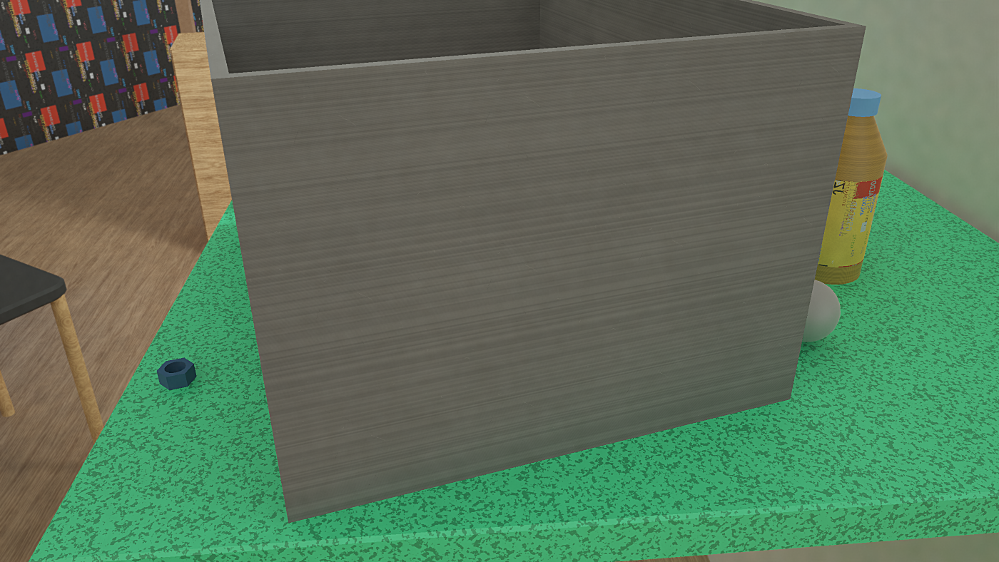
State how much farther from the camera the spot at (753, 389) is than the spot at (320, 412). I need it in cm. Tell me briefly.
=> by 9.6 cm
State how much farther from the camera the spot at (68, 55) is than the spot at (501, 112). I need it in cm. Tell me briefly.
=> by 350.5 cm
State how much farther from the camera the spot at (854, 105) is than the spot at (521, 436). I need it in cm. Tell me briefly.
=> by 14.3 cm
